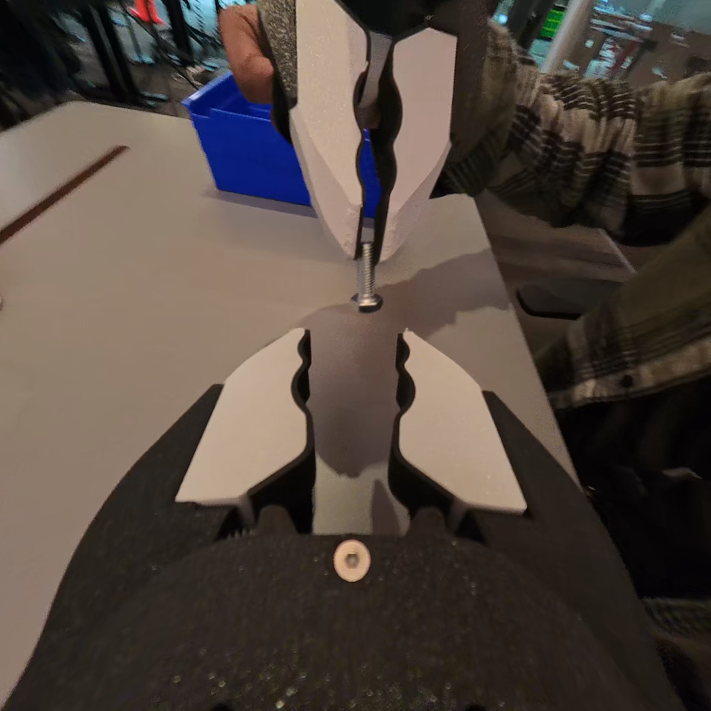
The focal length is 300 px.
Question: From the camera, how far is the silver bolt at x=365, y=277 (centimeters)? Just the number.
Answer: 13.1

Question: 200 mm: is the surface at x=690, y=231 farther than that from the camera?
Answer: yes

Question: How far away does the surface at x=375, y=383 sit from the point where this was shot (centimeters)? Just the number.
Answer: 27.6

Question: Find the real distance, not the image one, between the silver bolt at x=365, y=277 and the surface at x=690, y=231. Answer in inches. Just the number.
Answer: 11.5

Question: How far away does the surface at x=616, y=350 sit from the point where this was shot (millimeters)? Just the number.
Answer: 267

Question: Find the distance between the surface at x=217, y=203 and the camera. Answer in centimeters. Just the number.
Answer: 41.9

